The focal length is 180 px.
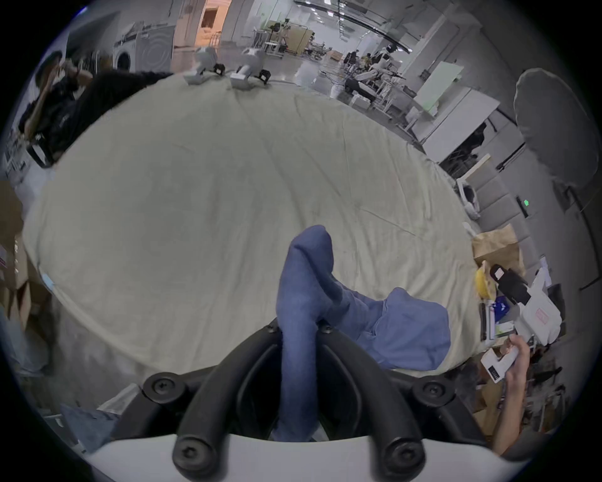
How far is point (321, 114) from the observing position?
54.0 centimetres

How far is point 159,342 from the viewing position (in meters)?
0.140

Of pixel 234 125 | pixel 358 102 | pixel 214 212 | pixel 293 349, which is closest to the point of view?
pixel 293 349

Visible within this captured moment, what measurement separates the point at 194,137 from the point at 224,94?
0.303 meters

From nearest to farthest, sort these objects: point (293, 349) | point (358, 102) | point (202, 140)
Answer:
point (293, 349), point (202, 140), point (358, 102)

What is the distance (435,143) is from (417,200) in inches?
121.35

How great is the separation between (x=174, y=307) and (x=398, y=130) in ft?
12.975

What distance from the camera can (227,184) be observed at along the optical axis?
0.873 ft

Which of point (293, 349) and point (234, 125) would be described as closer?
point (293, 349)

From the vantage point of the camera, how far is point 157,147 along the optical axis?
9.69 inches

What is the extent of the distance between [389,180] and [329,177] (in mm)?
235

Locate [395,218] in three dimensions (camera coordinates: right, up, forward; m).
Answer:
(0.233, 0.058, 0.400)

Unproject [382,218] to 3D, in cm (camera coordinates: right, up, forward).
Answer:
(18.5, 5.4, 37.9)

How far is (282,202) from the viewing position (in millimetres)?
291

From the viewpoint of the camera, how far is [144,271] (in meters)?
0.165

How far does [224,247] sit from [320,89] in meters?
3.564

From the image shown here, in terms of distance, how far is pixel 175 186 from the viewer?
0.228m

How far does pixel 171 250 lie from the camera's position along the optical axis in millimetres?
191

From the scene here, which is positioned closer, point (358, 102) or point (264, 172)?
point (264, 172)

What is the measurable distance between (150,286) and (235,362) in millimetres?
184

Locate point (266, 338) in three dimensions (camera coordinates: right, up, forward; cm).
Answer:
(-1.8, -5.0, 8.3)

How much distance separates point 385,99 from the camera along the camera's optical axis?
294.8cm

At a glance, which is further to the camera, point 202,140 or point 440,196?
point 440,196
